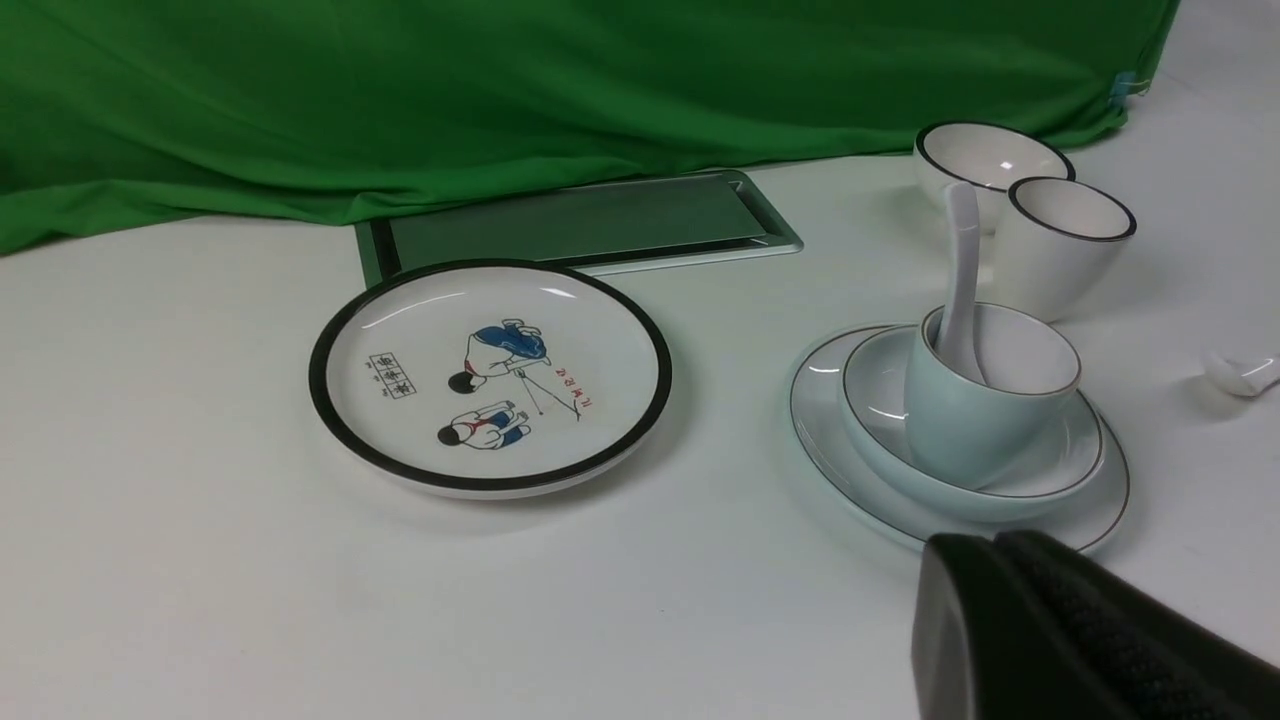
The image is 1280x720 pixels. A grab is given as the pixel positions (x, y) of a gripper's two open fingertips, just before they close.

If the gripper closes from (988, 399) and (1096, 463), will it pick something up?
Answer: Yes

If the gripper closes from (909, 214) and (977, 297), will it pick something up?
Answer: Yes

